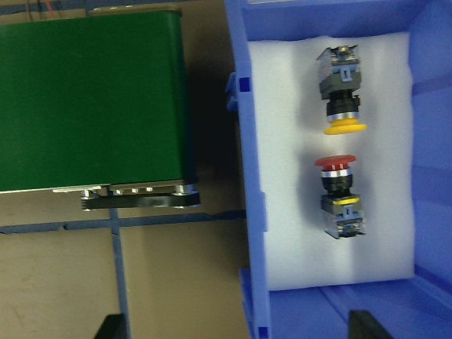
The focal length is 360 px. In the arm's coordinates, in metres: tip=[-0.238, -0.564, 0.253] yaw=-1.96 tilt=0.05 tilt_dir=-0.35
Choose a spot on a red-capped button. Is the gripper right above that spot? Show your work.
Red-capped button: at (334, 162)
Going straight down, the gripper lands at: (220, 230)
Offset right in the image: about 0.112 m
Offset up in the image: about 0.073 m
Image right, in the arm's axes = (cos(yaw), sin(yaw)) = (cos(-1.96), sin(-1.96)) = (-0.379, -0.925)
Image up, in the arm's axes = (-sin(yaw), cos(yaw)) = (0.925, -0.379)
Move = offset right * image right + offset up * image up = 0.112 * (-0.379, -0.925) + 0.073 * (0.925, -0.379) = (0.025, -0.131) m
Target = tip + move = (-0.238, -0.564) + (0.025, -0.131) = (-0.213, -0.695) m
Distance to move = sqrt(0.025^2 + (-0.131)^2) = 0.133 m
Lined up (within 0.02 m)? 0.133 >= 0.02, so no
